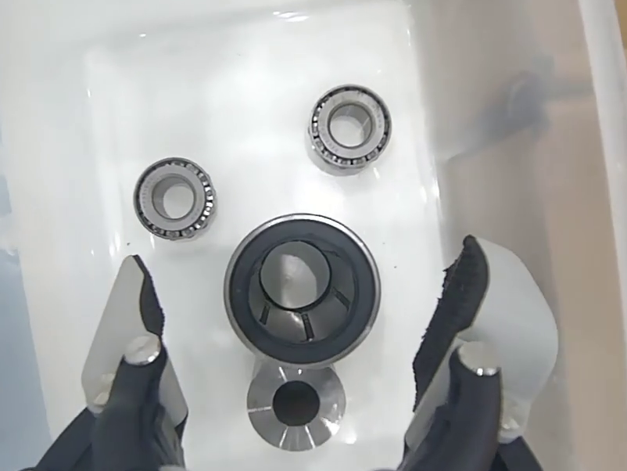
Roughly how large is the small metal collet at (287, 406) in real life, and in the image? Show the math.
True span ≈ 3.7 cm
Edges: (247, 403), (344, 412)
Span in the image = √((344 - 247)² + (412 - 403)²) = 97 px
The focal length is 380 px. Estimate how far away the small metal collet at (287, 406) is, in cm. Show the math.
Distance from the camera = focal length × true span / span in the image = 380 × 3.7 / 97 = 14.5 cm
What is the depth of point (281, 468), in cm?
19.3
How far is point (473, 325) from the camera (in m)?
0.09
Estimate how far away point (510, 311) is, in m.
0.08
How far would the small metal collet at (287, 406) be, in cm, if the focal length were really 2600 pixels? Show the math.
Distance from the camera = focal length × true span / span in the image = 2600 × 3.7 / 97 = 99.2 cm
